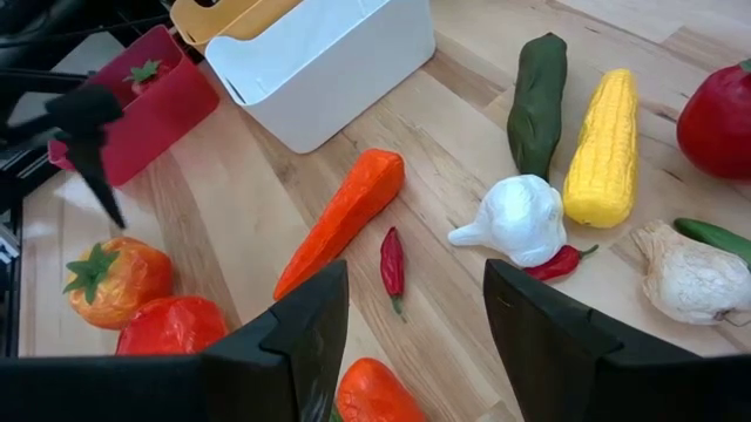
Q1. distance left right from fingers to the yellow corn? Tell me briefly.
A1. 123 mm to the right, more or less.

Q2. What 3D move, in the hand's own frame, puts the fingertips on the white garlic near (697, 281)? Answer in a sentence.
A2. Head 144 mm to the right, 40 mm down and 65 mm forward.

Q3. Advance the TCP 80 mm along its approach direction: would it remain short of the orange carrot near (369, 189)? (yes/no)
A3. Yes

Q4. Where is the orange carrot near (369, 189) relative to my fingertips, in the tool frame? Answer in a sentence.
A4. Move 19 mm to the left, 29 mm down and 183 mm forward.

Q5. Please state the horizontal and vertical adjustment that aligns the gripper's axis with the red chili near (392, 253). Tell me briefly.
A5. It's 2 mm to the left and 69 mm down.

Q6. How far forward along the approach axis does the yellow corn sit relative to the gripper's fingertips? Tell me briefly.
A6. Approx. 126 mm.

